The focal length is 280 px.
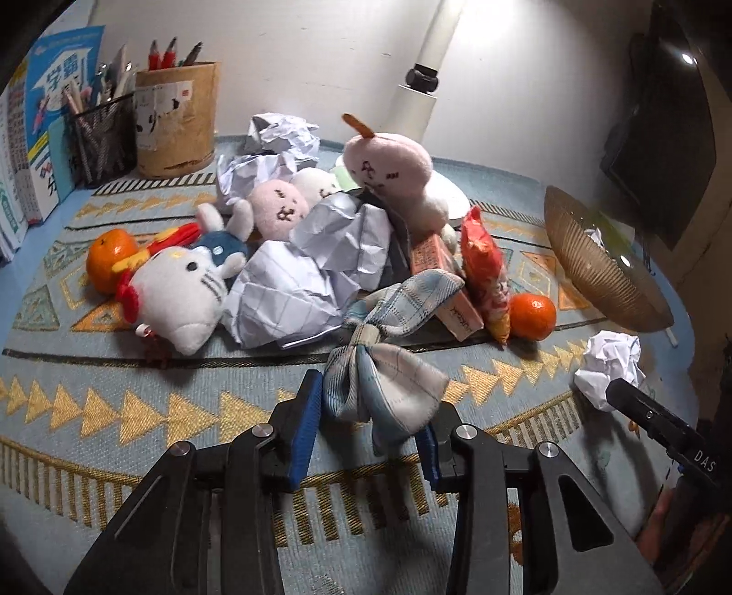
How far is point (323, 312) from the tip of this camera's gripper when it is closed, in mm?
37

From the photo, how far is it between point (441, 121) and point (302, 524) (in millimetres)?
444

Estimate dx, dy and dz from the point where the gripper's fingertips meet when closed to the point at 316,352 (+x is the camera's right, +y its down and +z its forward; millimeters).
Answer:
(-24, -11, 11)

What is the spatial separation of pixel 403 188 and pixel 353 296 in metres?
0.062

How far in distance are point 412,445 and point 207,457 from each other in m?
0.092

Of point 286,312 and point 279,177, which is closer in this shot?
point 286,312

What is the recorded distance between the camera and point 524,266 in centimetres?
26.7

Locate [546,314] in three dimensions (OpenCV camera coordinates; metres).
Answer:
(0.126, 0.006, 0.164)

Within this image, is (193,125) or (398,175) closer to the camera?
(398,175)

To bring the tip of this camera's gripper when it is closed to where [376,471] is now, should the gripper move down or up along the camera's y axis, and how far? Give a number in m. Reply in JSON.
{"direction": "down", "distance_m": 0.038}

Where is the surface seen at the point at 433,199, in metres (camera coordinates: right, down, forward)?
(0.040, -0.060, 0.147)

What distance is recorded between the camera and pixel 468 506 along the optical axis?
48 mm

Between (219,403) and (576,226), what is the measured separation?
333 mm

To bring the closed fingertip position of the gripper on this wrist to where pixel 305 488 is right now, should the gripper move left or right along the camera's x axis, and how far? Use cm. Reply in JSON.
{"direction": "left", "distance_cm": 2.3}

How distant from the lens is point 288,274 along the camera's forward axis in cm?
12.9

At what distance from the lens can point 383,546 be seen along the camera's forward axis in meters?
0.085

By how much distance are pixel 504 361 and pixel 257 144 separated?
318 millimetres

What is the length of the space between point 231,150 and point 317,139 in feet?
0.384

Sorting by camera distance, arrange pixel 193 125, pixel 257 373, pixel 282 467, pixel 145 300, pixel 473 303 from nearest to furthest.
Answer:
pixel 282 467
pixel 145 300
pixel 257 373
pixel 473 303
pixel 193 125

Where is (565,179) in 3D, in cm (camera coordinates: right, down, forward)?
(42.4, -26.5, 43.0)

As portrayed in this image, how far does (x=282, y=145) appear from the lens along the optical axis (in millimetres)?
230

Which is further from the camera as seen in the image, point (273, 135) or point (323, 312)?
point (273, 135)

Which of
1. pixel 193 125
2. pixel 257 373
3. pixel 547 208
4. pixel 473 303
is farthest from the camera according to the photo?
pixel 547 208

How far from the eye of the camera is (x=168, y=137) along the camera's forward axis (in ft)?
0.601

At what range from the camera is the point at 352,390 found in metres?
0.096

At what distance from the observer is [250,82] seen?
0.233m

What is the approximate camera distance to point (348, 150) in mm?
136
